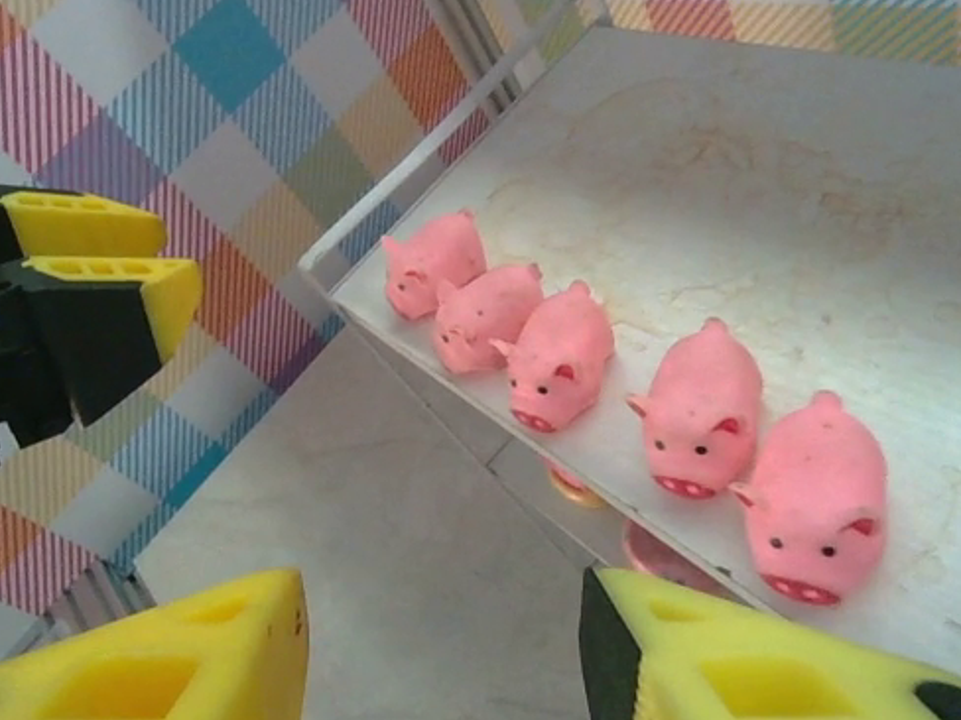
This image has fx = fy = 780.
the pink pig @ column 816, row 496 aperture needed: 3.9 cm
